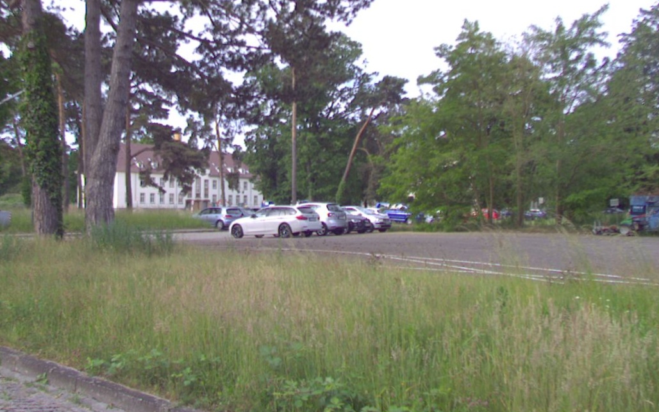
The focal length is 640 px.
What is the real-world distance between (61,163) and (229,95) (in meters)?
5.88

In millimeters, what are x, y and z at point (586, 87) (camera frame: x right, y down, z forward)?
(11337, -5163, 29905)

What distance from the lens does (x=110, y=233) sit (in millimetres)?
13943

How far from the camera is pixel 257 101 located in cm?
2097

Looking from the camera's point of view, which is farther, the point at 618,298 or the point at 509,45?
the point at 509,45

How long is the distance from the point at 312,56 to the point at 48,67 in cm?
707

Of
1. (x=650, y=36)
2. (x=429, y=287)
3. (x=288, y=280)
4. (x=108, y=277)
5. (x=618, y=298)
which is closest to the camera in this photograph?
(x=618, y=298)

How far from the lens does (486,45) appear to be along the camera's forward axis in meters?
30.9

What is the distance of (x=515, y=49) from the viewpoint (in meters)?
32.8

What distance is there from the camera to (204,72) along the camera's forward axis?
61.4 feet

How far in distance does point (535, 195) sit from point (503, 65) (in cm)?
695

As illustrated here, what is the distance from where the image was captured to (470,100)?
3121 centimetres

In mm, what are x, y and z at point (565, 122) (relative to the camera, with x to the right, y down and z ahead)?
(10023, -3549, 28784)

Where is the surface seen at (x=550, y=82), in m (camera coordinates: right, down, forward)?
(9.88, -5.42, 30.06)

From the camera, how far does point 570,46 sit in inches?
1180

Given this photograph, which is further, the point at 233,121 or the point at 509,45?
the point at 509,45

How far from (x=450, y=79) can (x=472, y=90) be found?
1537 mm

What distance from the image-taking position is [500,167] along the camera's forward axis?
3069 centimetres

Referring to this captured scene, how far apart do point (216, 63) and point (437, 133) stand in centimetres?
1534

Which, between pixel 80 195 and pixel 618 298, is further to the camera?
pixel 80 195

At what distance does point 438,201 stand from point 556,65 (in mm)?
8529

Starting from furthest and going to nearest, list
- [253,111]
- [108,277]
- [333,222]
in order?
[333,222]
[253,111]
[108,277]

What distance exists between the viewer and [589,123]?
28.3m
